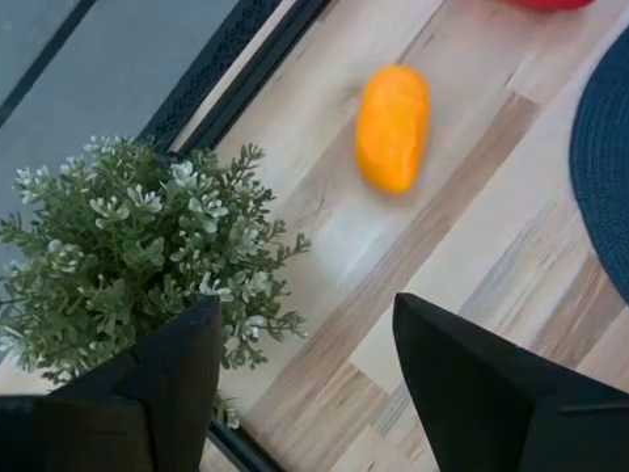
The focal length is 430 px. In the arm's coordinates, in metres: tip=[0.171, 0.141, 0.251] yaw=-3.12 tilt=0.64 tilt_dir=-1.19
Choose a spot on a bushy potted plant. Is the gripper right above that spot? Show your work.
Bushy potted plant: pixel (148, 235)
Where the gripper would land: (360, 335)
Error right in the picture ≈ -0.094 m
Error up in the picture ≈ 0.046 m
Picture right, in the arm's axes = (cos(yaw), sin(yaw)) = (cos(-3.12), sin(-3.12)) = (-1.000, -0.022)
Picture up, in the arm's axes = (-sin(yaw), cos(yaw)) = (0.022, -1.000)
Move = error right × picture right + error up × picture up = -0.094 × (-1.000, -0.022) + 0.046 × (0.022, -1.000) = (0.095, -0.044) m
Target = tip + move = (0.171, 0.141) + (0.095, -0.044) = (0.266, 0.097) m
Distance to move = √(0.095² + (-0.044)²) = 0.105 m
Lined up (within 0.02 m)? 0.105 ≥ 0.02, so no
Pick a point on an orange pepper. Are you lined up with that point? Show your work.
Orange pepper: pixel (392, 119)
Where the gripper would land: (360, 335)
Error right in the picture ≈ 0.037 m
Error up in the picture ≈ 0.166 m
Picture right, in the arm's axes = (cos(yaw), sin(yaw)) = (cos(-3.12), sin(-3.12)) = (-1.000, -0.022)
Picture up, in the arm's axes = (-sin(yaw), cos(yaw)) = (0.022, -1.000)
Move = error right × picture right + error up × picture up = 0.037 × (-1.000, -0.022) + 0.166 × (0.022, -1.000) = (-0.033, -0.167) m
Target = tip + move = (0.171, 0.141) + (-0.033, -0.167) = (0.138, -0.026) m
Distance to move = √((-0.033)² + (-0.167)²) = 0.170 m
Lined up (within 0.02 m)? 0.170 ≥ 0.02, so no
